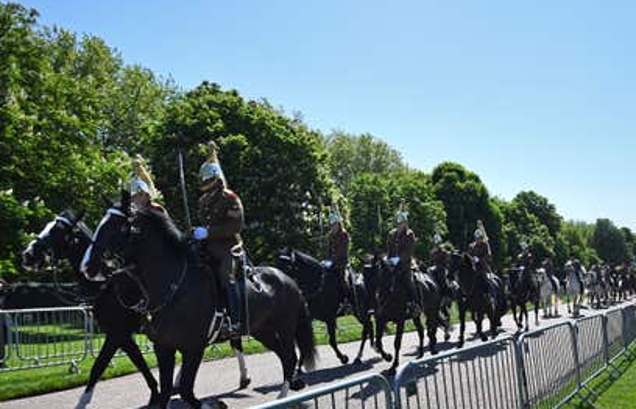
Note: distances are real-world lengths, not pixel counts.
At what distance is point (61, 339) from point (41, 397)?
299 centimetres

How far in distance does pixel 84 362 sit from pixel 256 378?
5.43m

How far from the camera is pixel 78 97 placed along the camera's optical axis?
30819 millimetres

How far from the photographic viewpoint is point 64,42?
41991mm

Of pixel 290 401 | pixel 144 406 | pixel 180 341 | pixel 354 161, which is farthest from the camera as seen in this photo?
pixel 354 161

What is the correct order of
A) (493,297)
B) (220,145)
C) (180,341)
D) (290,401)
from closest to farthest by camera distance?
(290,401) → (180,341) → (493,297) → (220,145)

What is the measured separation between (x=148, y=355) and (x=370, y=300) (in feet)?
19.0

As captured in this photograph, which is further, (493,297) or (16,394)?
(493,297)

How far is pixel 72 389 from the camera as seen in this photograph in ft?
34.6

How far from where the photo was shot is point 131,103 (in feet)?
150

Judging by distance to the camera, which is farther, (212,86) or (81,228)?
(212,86)

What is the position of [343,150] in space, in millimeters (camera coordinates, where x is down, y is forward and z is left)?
(-6134, 69481, -3002)

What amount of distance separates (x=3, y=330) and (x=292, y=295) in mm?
6203

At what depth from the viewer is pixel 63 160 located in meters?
27.7

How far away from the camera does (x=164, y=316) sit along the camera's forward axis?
708cm

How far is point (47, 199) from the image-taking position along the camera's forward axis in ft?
88.7

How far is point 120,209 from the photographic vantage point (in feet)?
23.8

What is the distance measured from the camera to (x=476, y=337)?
16947mm

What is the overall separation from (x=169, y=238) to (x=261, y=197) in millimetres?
27360

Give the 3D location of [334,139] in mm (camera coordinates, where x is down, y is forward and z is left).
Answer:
(-7511, 70808, -1964)

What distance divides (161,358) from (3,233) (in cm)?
1888

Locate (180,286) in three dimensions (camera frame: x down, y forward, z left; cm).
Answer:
(99, 726, 165)

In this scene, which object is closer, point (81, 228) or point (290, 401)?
point (290, 401)
